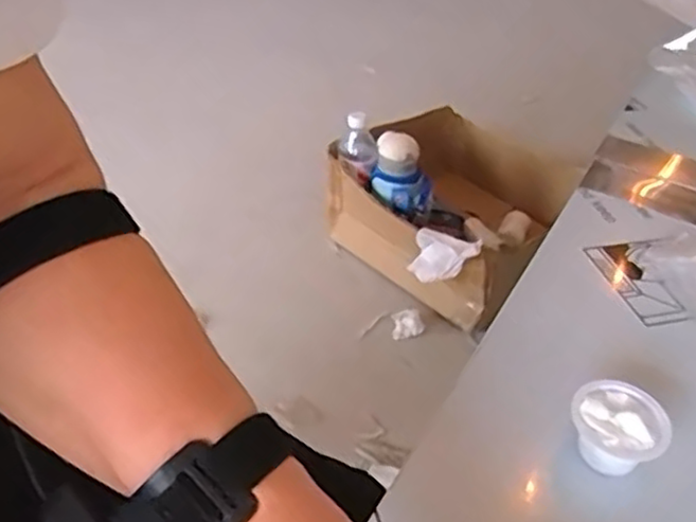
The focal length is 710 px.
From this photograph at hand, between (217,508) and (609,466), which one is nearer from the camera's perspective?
(217,508)

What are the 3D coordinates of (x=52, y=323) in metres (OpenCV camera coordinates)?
(-0.104, 0.022, 0.272)

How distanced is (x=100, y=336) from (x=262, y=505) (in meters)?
0.09

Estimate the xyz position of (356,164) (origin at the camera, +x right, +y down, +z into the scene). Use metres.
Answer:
(0.018, -0.163, 1.209)

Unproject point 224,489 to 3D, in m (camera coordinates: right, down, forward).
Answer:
(-0.043, 0.081, 0.262)

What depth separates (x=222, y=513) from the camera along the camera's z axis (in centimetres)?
26.0

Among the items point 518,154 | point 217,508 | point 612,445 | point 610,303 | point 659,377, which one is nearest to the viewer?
point 217,508

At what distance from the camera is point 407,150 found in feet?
3.82

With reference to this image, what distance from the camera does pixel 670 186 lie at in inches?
24.83

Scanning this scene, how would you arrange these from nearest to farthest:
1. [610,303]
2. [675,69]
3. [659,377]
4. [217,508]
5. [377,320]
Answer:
[217,508]
[659,377]
[610,303]
[675,69]
[377,320]

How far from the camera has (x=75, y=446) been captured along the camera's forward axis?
0.921 feet

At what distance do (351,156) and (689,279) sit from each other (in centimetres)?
76.8

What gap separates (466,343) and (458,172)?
441mm

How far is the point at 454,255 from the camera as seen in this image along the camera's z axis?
3.441 ft

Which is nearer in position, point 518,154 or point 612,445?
point 612,445

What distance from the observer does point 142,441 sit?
26.8 centimetres

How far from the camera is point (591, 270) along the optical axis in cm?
53.1

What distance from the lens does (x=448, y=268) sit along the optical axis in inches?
41.88

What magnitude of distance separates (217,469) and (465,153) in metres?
1.20

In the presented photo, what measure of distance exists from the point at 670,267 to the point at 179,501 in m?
0.41

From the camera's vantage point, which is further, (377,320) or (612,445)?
(377,320)

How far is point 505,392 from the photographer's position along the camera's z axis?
1.559 feet

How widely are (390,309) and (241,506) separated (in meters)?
0.92
